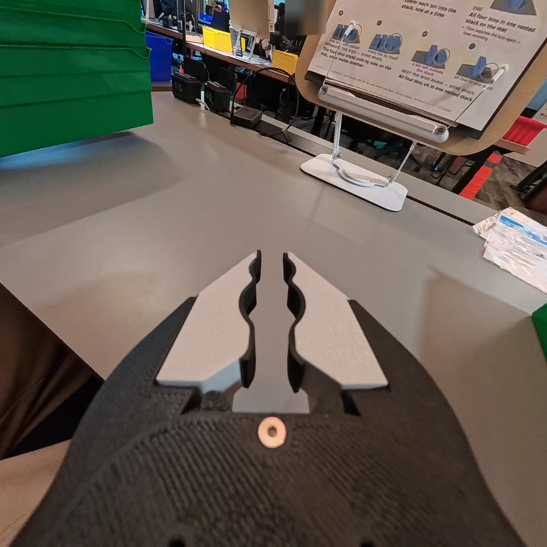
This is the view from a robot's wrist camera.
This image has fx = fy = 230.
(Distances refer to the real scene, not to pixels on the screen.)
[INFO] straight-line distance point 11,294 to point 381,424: 27 cm.
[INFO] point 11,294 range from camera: 19 cm.
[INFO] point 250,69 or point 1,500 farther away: Point 250,69.
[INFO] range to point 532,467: 18 cm.
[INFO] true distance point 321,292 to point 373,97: 41 cm.
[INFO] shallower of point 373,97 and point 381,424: Point 381,424.
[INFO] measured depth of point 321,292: 10 cm.
